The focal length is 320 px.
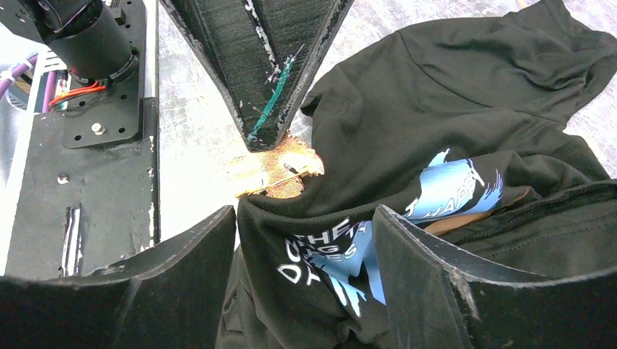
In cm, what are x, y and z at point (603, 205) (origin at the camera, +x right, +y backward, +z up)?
(21.6, -22.8, -2.2)

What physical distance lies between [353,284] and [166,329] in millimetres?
124

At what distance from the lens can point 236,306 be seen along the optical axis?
219 millimetres

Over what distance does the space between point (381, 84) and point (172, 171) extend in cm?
21.5

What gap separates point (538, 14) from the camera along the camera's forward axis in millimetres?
360

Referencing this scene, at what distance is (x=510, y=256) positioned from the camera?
0.231 meters

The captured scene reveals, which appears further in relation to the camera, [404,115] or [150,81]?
[150,81]

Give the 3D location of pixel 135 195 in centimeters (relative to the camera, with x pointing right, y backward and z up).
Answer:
(-14.9, -27.3, -1.8)

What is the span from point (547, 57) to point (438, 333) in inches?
14.91

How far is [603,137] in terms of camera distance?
0.291 metres

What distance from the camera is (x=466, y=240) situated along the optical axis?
9.35 inches

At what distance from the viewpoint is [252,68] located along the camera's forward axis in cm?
10.8

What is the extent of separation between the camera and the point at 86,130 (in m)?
0.293

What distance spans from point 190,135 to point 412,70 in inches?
9.15

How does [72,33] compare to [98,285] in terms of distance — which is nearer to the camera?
[98,285]

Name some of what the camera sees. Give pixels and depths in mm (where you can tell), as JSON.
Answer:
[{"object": "brooch", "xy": [279, 171], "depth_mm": 132}, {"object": "garment", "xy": [343, 246]}]

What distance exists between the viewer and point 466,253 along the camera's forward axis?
0.292ft

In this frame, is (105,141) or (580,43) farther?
(580,43)
